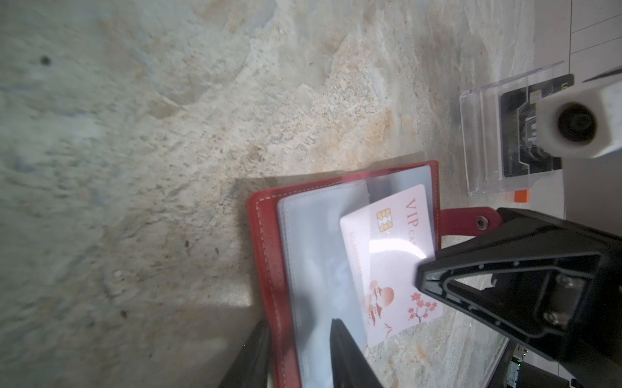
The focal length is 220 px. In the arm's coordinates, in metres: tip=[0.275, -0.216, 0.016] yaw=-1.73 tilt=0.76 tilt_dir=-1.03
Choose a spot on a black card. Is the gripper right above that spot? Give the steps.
Black card: at (518, 141)
Where the gripper would land: (289, 324)
Error right in the picture ≈ 0.269 m
Error up in the picture ≈ 0.114 m
Picture right, in the arm's axes = (cos(yaw), sin(yaw)) = (cos(-1.73), sin(-1.73)) = (-0.159, -0.987)
Picture up, in the arm's axes = (-sin(yaw), cos(yaw)) = (0.987, -0.159)
Move = error right × picture right + error up × picture up = 0.269 × (-0.159, -0.987) + 0.114 × (0.987, -0.159) = (0.070, -0.284) m
Target = tip + move = (0.275, -0.216) + (0.070, -0.284) = (0.345, -0.500) m
Distance to move = √(0.070² + (-0.284)²) = 0.292 m
Lined up (within 0.02 m)? 0.292 ≥ 0.02, so no
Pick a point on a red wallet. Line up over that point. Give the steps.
Red wallet: at (266, 268)
Where the gripper would land: (289, 324)
Error right in the picture ≈ -0.012 m
Error up in the picture ≈ 0.025 m
Picture right, in the arm's axes = (cos(yaw), sin(yaw)) = (cos(-1.73), sin(-1.73)) = (-0.159, -0.987)
Picture up, in the arm's axes = (-sin(yaw), cos(yaw)) = (0.987, -0.159)
Move = error right × picture right + error up × picture up = -0.012 × (-0.159, -0.987) + 0.025 × (0.987, -0.159) = (0.027, 0.008) m
Target = tip + move = (0.275, -0.216) + (0.027, 0.008) = (0.302, -0.208) m
Distance to move = √(0.027² + 0.008²) = 0.028 m
Lined up before the move (within 0.02 m)? 0.028 ≥ 0.02, so no
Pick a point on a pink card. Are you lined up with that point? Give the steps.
Pink card: at (390, 268)
Where the gripper would land: (289, 324)
Error right in the picture ≈ 0.071 m
Error up in the picture ≈ 0.013 m
Picture right, in the arm's axes = (cos(yaw), sin(yaw)) = (cos(-1.73), sin(-1.73)) = (-0.159, -0.987)
Picture up, in the arm's axes = (-sin(yaw), cos(yaw)) = (0.987, -0.159)
Move = error right × picture right + error up × picture up = 0.071 × (-0.159, -0.987) + 0.013 × (0.987, -0.159) = (0.002, -0.072) m
Target = tip + move = (0.275, -0.216) + (0.002, -0.072) = (0.277, -0.288) m
Distance to move = √(0.002² + (-0.072)²) = 0.072 m
Lined up (within 0.02 m)? 0.072 ≥ 0.02, so no
